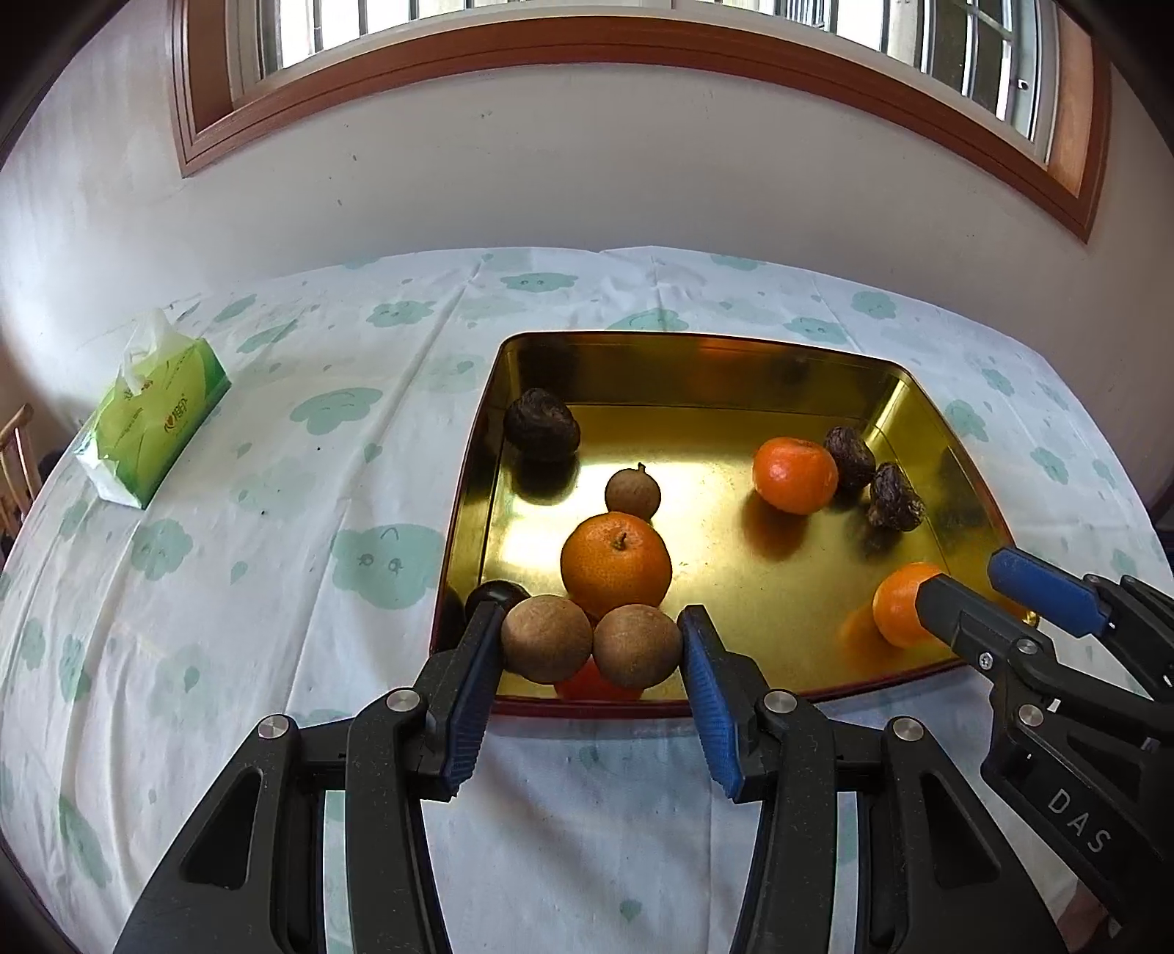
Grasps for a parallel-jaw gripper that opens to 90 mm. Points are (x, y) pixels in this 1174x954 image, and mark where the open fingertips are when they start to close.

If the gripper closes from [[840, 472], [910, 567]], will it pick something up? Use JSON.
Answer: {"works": true}

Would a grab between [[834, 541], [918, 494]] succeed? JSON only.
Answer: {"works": false, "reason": "blocked"}

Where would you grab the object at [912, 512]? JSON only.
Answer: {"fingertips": [[876, 462], [890, 570]]}

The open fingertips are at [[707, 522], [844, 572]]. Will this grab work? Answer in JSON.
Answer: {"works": false, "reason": "misses"}

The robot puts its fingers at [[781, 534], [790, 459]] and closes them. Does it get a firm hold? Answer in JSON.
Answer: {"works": true}

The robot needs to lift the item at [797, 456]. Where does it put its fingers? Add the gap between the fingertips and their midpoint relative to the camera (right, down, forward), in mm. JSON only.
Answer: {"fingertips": [[721, 469], [847, 511]], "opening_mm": 68, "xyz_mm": [96, -3, 207]}

